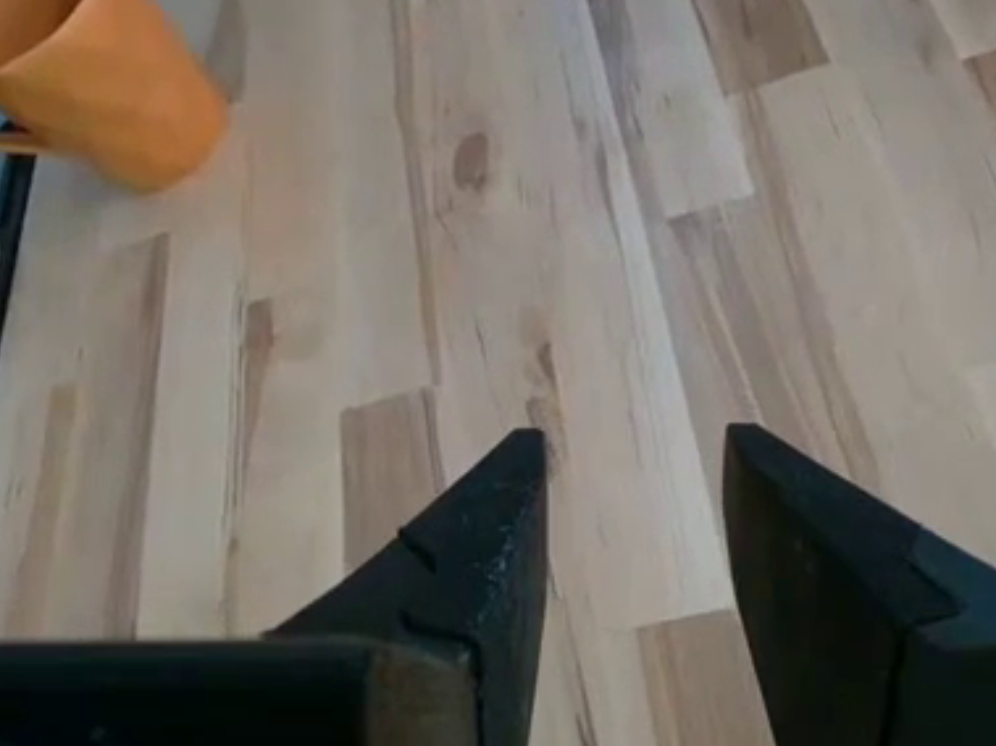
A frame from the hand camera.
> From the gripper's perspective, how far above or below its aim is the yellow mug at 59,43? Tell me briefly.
3.9 cm up relative to the gripper axis.
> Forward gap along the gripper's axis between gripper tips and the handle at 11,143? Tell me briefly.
31.2 cm more.
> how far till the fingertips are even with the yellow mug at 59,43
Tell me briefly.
Around 26.1 cm forward.
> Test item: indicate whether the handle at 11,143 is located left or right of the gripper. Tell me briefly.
Left, I think.
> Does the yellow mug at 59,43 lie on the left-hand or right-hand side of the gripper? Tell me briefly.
Left, I think.
